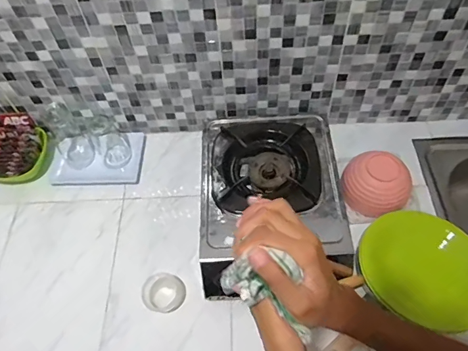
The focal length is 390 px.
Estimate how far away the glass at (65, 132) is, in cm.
90.9
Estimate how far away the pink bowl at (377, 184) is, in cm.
82.4
